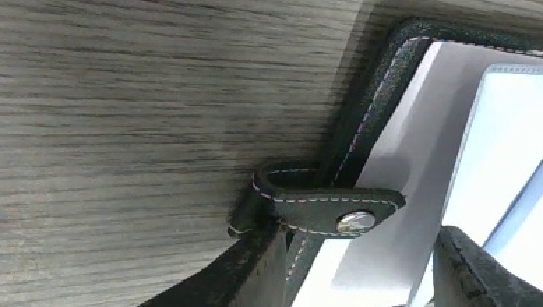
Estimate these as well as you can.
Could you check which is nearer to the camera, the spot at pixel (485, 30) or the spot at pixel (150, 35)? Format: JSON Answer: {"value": "spot at pixel (150, 35)"}
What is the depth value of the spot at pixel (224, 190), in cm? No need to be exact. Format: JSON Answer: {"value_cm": 14}
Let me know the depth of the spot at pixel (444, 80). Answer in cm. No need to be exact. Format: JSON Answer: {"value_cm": 14}
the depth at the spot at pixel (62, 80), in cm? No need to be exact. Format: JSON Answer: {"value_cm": 11}
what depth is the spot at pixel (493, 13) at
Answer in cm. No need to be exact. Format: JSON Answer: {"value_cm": 13}
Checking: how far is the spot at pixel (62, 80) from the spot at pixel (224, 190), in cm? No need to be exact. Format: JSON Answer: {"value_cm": 4}
